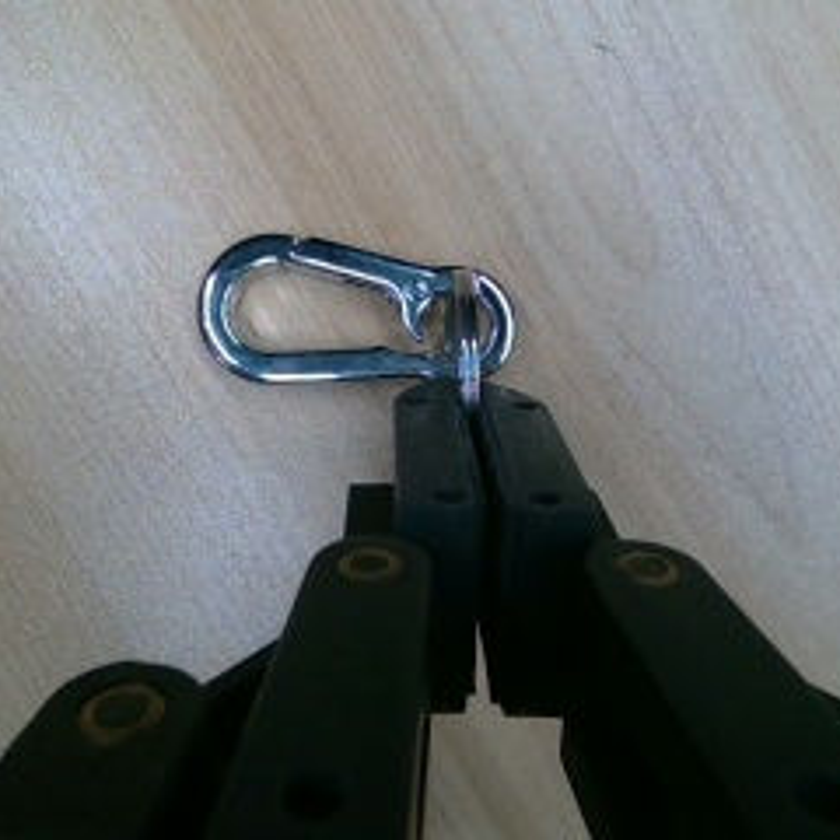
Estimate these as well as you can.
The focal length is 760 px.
Question: What's the grasp width for the silver carabiner clip? [cm] Format: JSON
Answer: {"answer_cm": 2.0}

Question: Range to the silver carabiner clip? [cm] Format: JSON
Answer: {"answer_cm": 11.5}

Question: The silver carabiner clip: how long? [cm] Format: JSON
Answer: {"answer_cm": 4.9}

